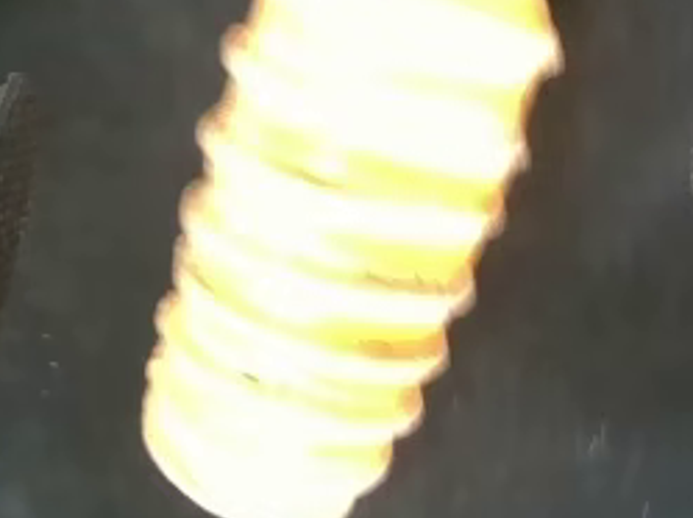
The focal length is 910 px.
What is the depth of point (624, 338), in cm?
20.9
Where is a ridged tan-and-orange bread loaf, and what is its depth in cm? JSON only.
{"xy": [393, 54], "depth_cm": 16.2}
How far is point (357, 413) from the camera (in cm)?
19.2
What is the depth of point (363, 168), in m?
0.17
